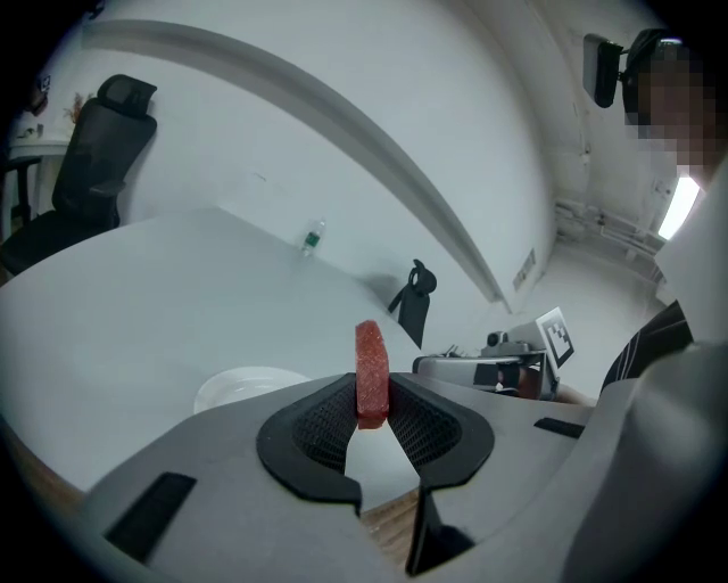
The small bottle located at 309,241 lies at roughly 85.6 cm from the camera.
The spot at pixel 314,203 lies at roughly 83.6 cm from the camera.
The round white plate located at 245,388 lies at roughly 16.6 cm from the camera.
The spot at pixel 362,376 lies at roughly 9.8 cm from the camera.
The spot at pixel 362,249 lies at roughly 106.3 cm from the camera.
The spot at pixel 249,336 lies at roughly 24.7 cm from the camera.
